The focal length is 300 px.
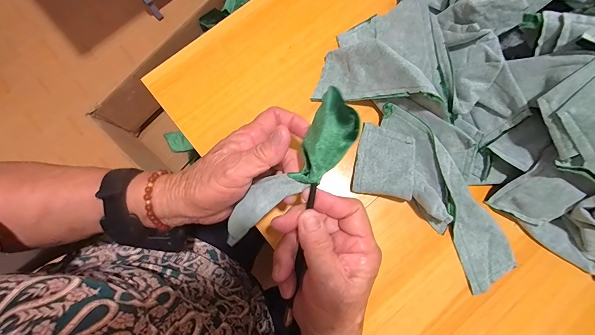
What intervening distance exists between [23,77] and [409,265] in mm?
1326

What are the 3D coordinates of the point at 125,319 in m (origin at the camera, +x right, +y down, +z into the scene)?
(-0.136, 0.120, 0.235)

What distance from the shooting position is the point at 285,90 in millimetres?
373

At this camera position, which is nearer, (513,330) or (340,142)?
(340,142)

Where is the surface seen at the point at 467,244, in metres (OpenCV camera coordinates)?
(0.193, 0.087, 0.337)

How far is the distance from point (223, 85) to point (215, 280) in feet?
0.80

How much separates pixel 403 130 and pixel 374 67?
0.08m

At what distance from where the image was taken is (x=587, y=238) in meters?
0.31

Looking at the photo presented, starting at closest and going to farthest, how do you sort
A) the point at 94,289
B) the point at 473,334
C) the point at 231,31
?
the point at 94,289 → the point at 473,334 → the point at 231,31

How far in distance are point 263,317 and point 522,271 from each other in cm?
31.4

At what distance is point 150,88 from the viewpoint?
36.4 cm

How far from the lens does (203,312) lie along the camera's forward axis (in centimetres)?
30.7

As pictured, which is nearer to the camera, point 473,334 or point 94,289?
point 94,289

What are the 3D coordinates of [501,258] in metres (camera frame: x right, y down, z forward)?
(0.228, 0.101, 0.331)

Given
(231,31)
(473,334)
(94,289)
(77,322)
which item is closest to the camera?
(77,322)

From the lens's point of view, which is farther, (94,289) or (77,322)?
(94,289)

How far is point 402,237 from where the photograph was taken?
34.4 cm

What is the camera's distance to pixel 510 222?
35.0 centimetres

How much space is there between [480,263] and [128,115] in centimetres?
80.8

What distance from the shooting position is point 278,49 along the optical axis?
0.38m

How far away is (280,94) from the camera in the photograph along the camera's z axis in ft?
1.22

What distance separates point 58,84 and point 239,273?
0.94m

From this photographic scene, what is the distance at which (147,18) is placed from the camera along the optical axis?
951 millimetres
